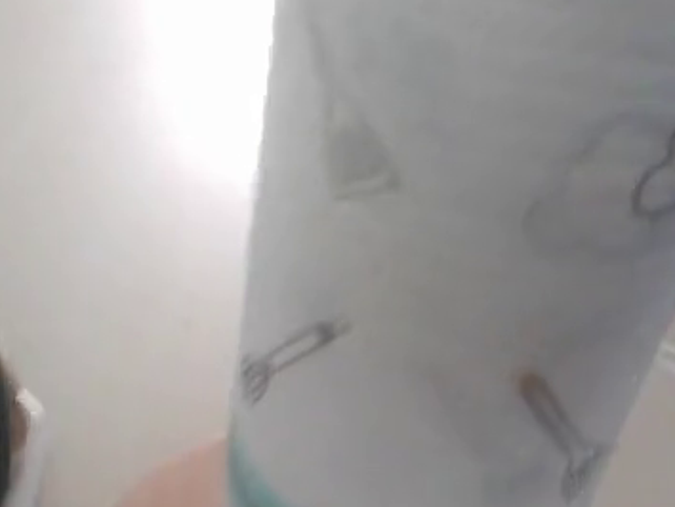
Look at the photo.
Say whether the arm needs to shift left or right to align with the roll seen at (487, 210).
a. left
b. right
b

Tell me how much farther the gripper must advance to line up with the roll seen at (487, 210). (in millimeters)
18 mm

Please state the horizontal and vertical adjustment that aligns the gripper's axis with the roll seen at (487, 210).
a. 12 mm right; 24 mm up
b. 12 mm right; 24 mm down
a

